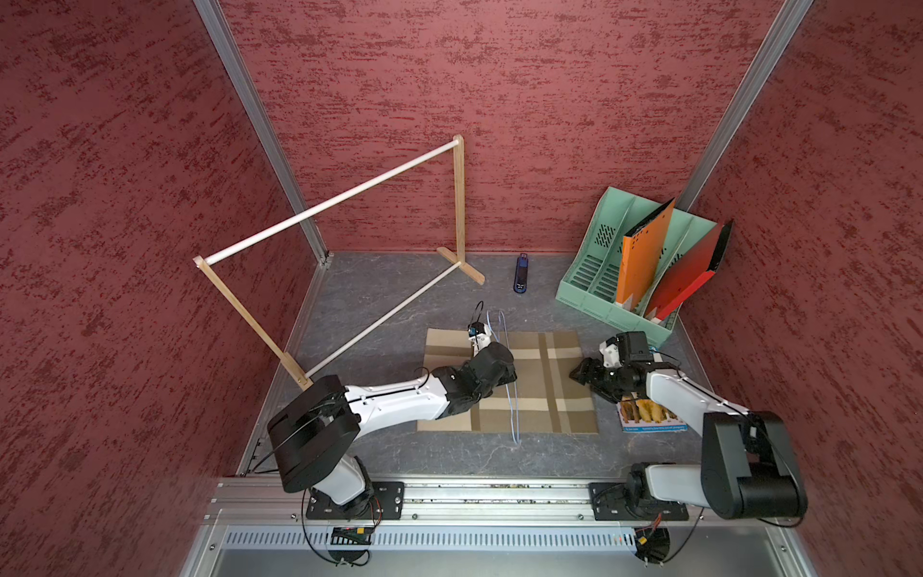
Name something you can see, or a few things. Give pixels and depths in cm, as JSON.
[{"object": "green file organizer tray", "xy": [591, 276], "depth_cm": 116.6}, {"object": "orange folder", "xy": [641, 250], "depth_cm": 86.2}, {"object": "dark blue small bottle", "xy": [522, 272], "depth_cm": 117.2}, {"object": "red folder", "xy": [701, 263], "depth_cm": 78.9}, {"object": "aluminium base rail", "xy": [565, 503], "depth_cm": 76.7}, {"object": "wooden clothes rack", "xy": [460, 204], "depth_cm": 99.2}]
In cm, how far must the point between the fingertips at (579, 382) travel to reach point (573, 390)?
3.6
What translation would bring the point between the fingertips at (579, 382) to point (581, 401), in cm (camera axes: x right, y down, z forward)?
-0.4, 4.3, -2.6
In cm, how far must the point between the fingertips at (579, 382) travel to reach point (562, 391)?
5.3
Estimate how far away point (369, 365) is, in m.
0.970
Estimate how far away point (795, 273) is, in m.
0.729
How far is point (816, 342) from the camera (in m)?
0.685
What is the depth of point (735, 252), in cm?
89.8
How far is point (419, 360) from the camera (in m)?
0.960
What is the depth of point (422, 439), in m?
0.843
